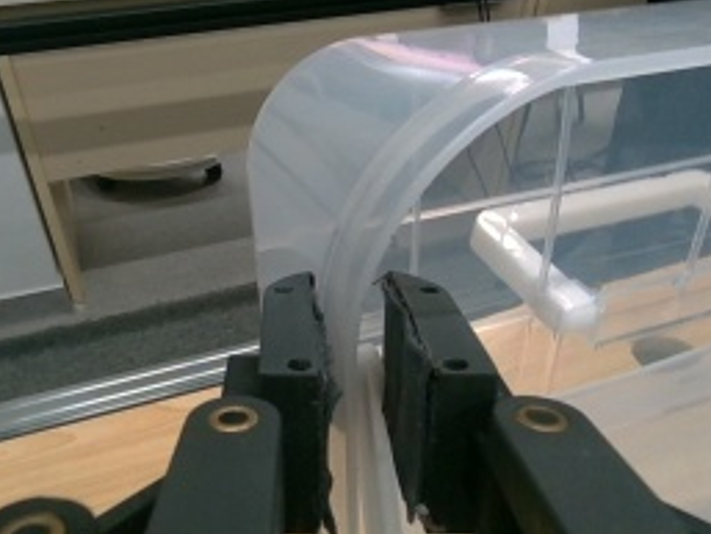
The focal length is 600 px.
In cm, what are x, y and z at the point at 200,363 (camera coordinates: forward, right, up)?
(123.7, -32.9, -20.5)

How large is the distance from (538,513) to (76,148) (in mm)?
1326

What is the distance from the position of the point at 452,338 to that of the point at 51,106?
49.97 inches

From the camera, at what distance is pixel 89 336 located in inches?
51.36

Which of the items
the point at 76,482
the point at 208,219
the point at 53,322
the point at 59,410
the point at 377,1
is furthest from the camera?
the point at 208,219

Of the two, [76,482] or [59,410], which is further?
[59,410]

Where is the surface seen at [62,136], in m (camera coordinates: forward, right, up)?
(1.183, -0.603, 0.268)

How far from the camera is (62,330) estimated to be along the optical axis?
1309 mm

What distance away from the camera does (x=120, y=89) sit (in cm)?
118.9

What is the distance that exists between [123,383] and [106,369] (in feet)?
0.239

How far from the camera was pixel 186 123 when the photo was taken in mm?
1288

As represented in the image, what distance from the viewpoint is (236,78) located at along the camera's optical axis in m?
1.285

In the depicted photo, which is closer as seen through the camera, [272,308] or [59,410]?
[272,308]

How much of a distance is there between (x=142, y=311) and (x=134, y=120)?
44.1cm

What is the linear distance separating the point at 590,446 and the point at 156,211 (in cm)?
179.3

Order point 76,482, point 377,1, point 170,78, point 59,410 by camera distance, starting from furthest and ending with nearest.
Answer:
point 170,78 → point 59,410 → point 377,1 → point 76,482

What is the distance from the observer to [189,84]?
124.7 centimetres

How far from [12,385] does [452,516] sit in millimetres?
1327

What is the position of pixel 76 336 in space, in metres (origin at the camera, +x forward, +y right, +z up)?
(1.302, -0.638, -0.157)

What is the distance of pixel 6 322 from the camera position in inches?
51.42

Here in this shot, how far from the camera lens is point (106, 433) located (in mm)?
376

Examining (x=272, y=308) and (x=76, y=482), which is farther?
(x=76, y=482)

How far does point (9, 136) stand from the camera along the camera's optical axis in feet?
3.642
